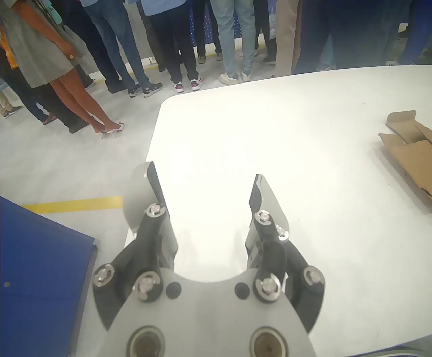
1. is the camera less than 1 meter away from pixel (87, 107)
Reply YES or NO.
NO
2. Depth of pixel (194, 308) from the viewer in m?
About 0.05 meters from the camera.
3. Range to pixel (40, 130) in m?
About 2.14 meters.
4. By what amount is pixel (167, 52) deeper than pixel (51, 206) in m?
Approximately 0.36 meters.
5. Depth reading at pixel (195, 30) in m?
2.02 meters, roughly.
6. From the viewpoint of this shot, is pixel (180, 80) under 0.8 meters away? Reply YES or NO.
NO
